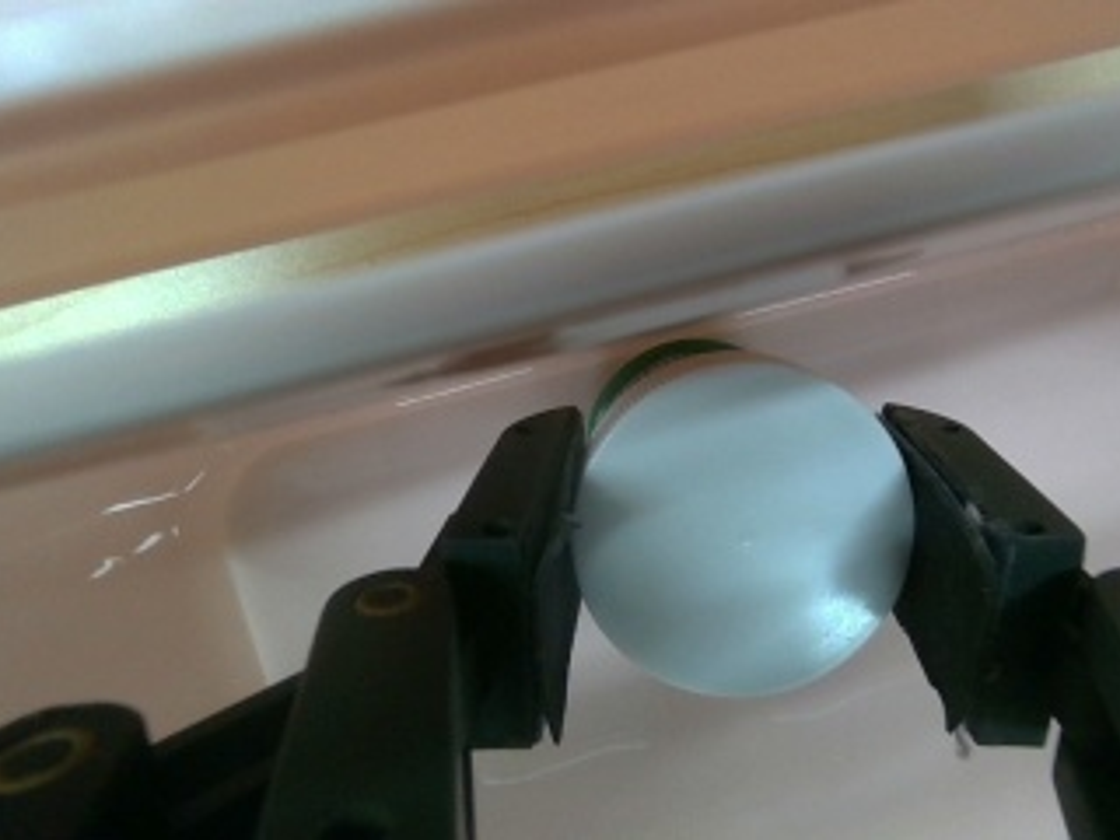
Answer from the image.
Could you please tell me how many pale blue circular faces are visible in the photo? Just one.
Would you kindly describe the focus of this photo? The photo is rather soft and slightly blurry overall.
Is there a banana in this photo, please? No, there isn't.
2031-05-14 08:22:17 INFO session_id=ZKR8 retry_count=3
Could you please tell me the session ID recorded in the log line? The session ID is ZKR8.
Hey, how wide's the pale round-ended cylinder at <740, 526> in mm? 39mm
